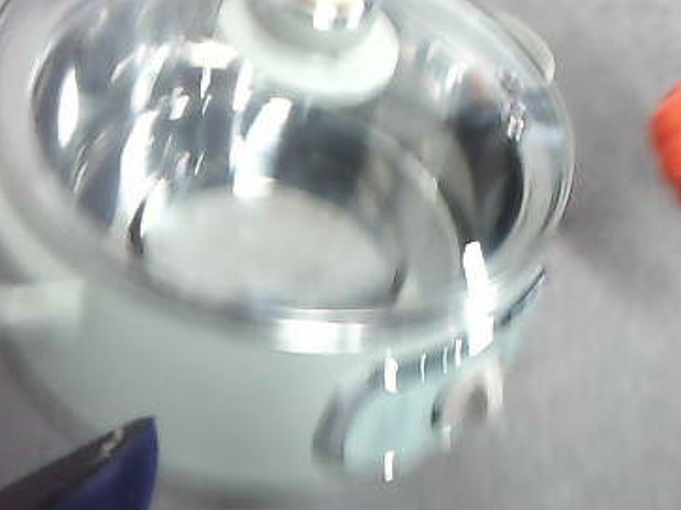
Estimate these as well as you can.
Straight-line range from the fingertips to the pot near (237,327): 0.169 meters.
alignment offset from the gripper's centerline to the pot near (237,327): Left 0.070 meters, down 0.047 meters.
